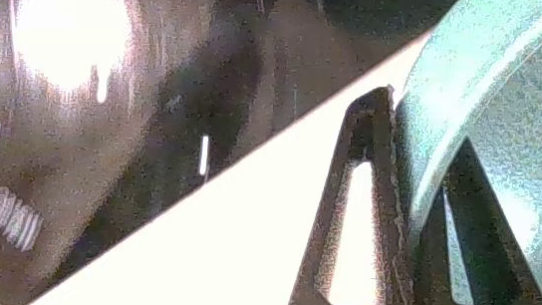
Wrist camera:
1. Check: the point at (170, 191) nearer than 130 mm to camera? Answer yes or no.
No
2. How far away from the viewer does the point at (160, 60) sit?
Approximately 249 mm
3. Tell me the distance between the camera and the point at (272, 19).
Approximately 244 mm
4. depth of the point at (93, 251)
Approximately 288 mm
